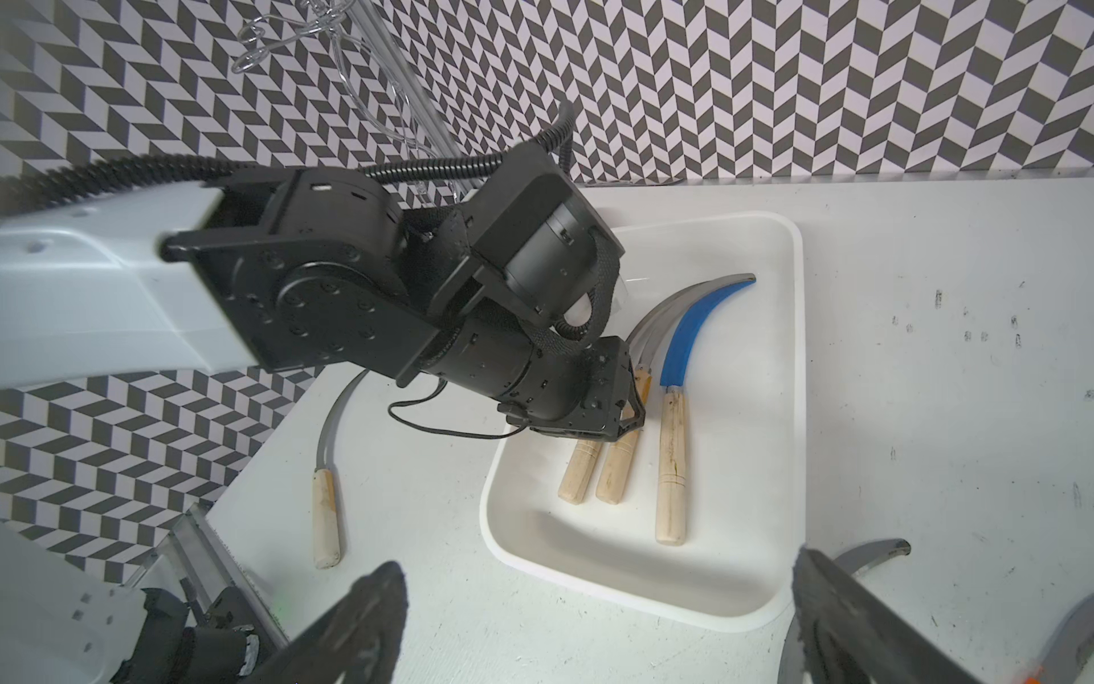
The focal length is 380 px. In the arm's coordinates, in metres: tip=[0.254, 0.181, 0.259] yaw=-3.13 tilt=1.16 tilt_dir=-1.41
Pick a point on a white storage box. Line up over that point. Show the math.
White storage box: pixel (796, 355)
Where the gripper would land: (684, 646)
Gap right in the picture ~ 0.120 m
Gap up in the picture ~ 0.166 m
Picture right, in the arm's axes = (cos(yaw), sin(yaw)) = (cos(-3.13), sin(-3.13)) = (-1.000, -0.012)
Picture up, in the arm's axes = (-sin(yaw), cos(yaw)) = (0.012, -1.000)
Move = gap right * picture right + gap up * picture up = 0.120 * (-1.000, -0.012) + 0.166 * (0.012, -1.000) = (-0.118, -0.167) m
New position = tip + move = (0.254, 0.181) + (-0.118, -0.167) = (0.136, 0.014) m
Distance to move = sqrt((-0.118)**2 + (-0.167)**2) = 0.204 m
Lined up already (within 0.02 m)? 0.204 >= 0.02, so no
